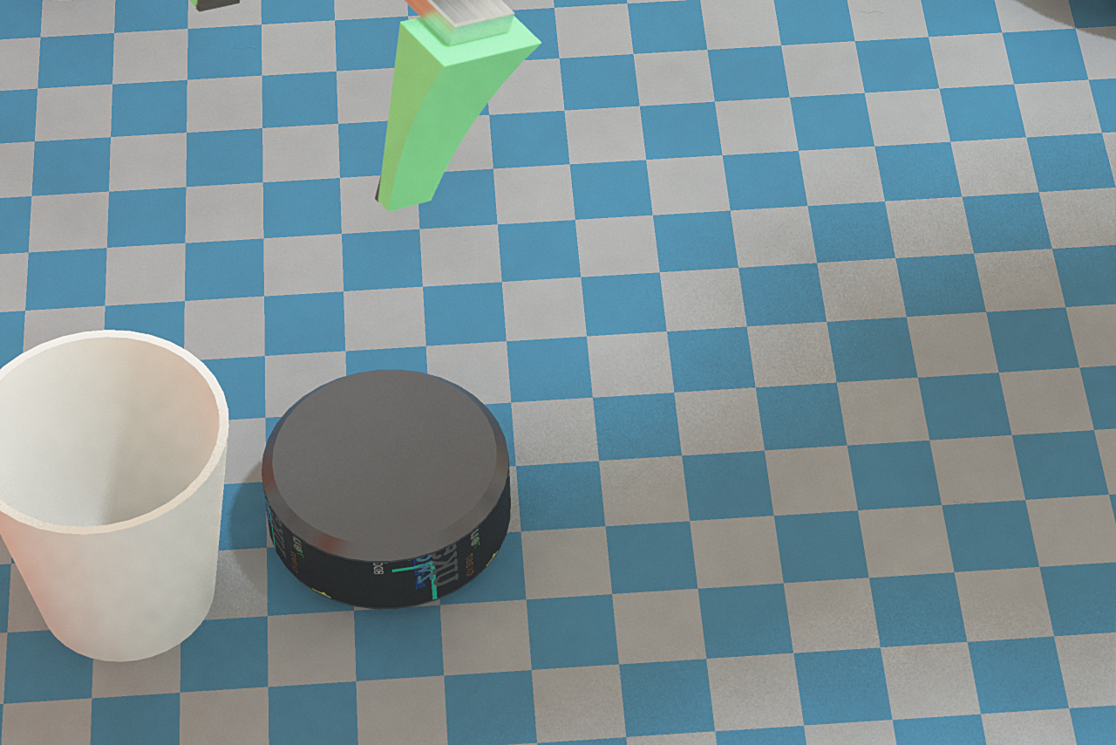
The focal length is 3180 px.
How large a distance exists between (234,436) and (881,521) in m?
0.233

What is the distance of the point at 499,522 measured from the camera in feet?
3.579

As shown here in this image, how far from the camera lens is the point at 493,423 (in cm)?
110.0

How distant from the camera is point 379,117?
4.091 feet

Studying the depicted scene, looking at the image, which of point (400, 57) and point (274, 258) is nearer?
point (400, 57)

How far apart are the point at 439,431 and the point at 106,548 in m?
0.138

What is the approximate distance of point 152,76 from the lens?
126.4cm

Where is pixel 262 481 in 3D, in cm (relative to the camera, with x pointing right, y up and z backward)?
(-10.1, -3.7, -108.8)

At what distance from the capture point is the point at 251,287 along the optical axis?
1.189m

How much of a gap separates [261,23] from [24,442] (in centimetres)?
27.7

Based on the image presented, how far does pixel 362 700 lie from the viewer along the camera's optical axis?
106.6 centimetres

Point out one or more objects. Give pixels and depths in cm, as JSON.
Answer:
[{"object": "can", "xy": [387, 488], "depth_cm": 108.0}]

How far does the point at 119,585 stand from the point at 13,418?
0.071 meters

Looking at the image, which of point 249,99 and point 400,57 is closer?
point 400,57

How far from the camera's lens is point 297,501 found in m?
1.077

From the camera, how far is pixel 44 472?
108.1cm

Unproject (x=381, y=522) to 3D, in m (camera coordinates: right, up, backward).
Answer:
(-0.059, -0.051, -1.071)
